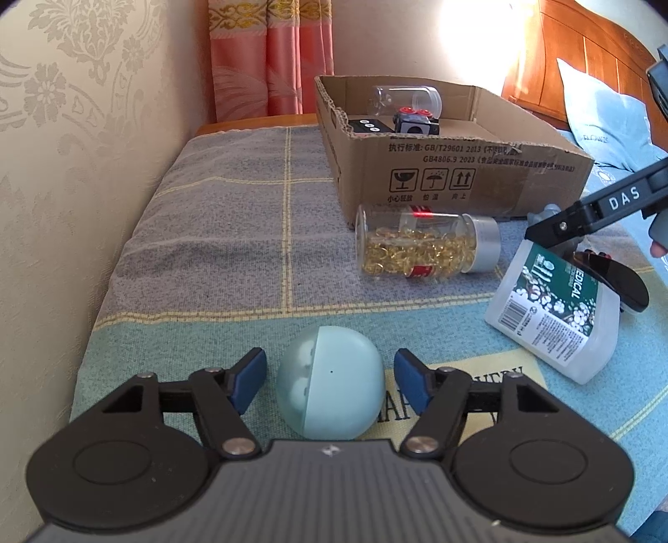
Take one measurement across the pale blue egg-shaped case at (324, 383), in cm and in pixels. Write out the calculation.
Real span ≈ 4.9 cm
Edges: (275, 383), (384, 383)
Span in pixels = 384 - 275 = 109 px
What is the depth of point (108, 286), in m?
0.19
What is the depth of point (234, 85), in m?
0.44
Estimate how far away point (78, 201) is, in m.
0.17
